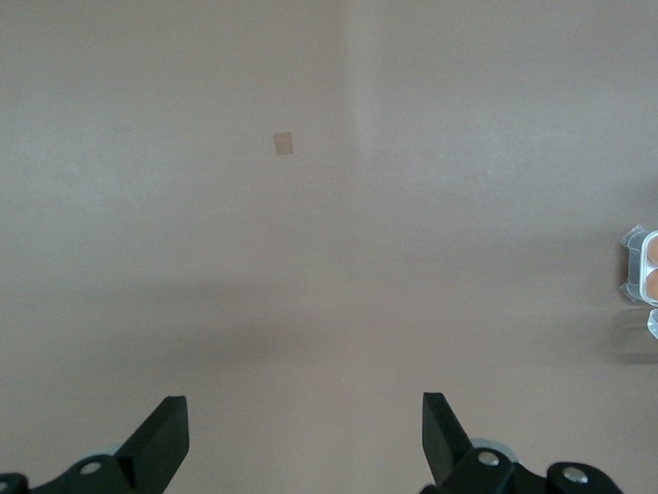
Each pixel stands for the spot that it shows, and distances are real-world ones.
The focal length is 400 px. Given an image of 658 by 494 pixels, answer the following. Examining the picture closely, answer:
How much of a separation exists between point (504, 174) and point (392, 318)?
0.251 m

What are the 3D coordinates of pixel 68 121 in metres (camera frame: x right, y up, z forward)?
(-0.365, 0.179, 0.547)

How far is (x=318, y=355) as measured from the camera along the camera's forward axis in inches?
22.52

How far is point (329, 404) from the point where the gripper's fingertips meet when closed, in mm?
445

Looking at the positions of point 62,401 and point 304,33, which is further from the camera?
point 62,401

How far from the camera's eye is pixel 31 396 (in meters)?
0.588

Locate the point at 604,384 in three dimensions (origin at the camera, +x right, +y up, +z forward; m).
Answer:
(0.391, -0.191, 0.568)

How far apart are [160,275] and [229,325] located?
12.1cm

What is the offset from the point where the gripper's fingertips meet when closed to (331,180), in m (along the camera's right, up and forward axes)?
(0.009, 0.159, 0.383)

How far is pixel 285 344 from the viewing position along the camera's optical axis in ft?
1.875

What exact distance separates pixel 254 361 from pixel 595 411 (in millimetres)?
499

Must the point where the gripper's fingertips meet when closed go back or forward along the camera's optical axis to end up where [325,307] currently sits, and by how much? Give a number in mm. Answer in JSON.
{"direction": "forward", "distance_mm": 401}

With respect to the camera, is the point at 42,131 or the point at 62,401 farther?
the point at 62,401

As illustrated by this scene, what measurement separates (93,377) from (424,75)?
2.091 ft

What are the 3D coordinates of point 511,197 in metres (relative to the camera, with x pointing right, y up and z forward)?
(0.246, 0.075, 0.544)

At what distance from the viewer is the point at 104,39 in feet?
1.754

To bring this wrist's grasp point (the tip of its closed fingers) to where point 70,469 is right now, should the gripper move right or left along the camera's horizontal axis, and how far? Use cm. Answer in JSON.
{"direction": "left", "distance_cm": 5.7}

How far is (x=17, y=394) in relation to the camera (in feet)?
1.930

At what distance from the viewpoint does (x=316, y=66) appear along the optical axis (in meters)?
0.532

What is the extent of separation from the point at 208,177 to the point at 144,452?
47.8 centimetres

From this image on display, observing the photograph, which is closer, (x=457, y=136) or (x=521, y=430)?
(x=457, y=136)

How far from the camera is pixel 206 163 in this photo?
54.8 cm

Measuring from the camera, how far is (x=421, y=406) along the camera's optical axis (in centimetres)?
57.6

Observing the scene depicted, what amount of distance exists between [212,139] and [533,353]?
1.777ft

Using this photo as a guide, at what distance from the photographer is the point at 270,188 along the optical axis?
0.550 meters
